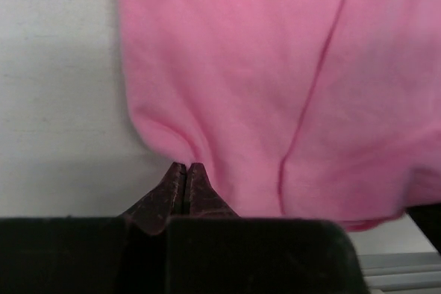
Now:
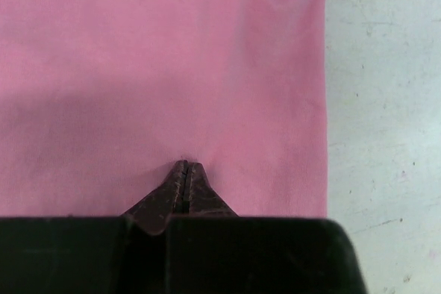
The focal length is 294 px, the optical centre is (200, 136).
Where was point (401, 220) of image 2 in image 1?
out of view
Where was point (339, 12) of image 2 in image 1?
out of view
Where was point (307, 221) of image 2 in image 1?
on the gripper
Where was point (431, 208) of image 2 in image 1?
out of view
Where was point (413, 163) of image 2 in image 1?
out of view
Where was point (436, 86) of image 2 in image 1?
out of view
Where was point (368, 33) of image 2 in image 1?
out of view
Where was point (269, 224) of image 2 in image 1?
on the gripper
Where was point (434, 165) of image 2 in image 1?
out of view
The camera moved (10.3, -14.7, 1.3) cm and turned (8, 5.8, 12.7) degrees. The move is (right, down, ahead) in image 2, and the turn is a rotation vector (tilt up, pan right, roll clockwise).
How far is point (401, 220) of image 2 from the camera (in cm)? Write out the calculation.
In image 1: out of view, so can't triangulate
Estimated depth: about 20.7 cm
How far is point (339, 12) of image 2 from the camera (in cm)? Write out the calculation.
In image 1: out of view, so can't triangulate
Estimated depth: about 17.1 cm
